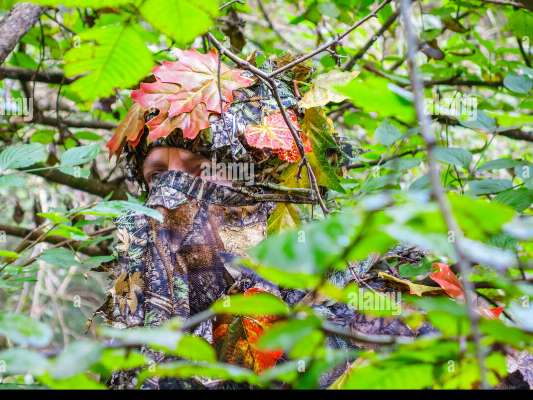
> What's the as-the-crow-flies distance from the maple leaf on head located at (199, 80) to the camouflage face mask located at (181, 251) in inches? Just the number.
10.5
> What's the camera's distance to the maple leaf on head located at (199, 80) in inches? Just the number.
38.1
